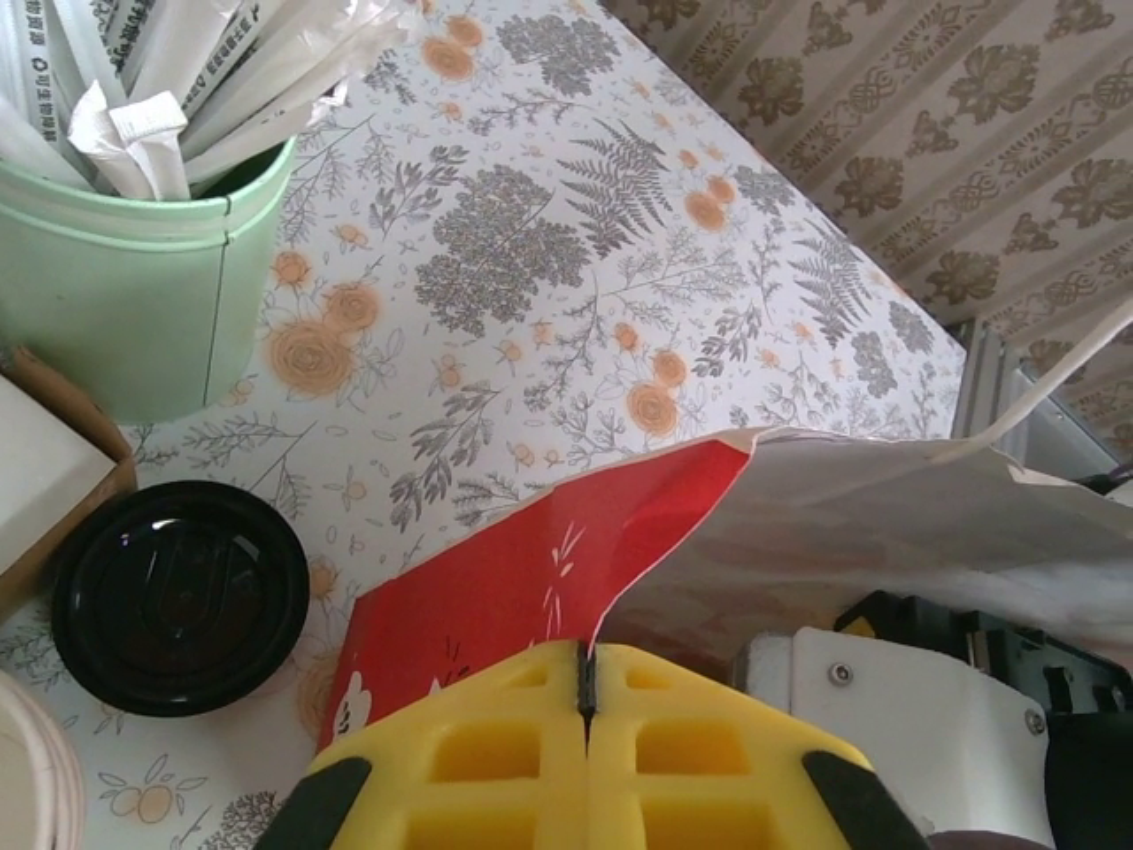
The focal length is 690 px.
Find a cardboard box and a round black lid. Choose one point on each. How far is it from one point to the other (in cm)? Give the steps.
Cardboard box: pixel (32, 376), depth: about 26.4 cm
Round black lid: pixel (179, 610), depth: about 27.9 cm
Gap in the image plane: about 10.6 cm
Depth gap = 27.9 - 26.4 = 1.5 cm
Total distance = sqrt(gap in the image plane^2 + depth gap^2) = sqrt(10.6^2 + 1.5^2) = 10.7 cm
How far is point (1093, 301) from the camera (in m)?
0.68
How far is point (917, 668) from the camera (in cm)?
17.0
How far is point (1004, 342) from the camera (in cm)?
75.1
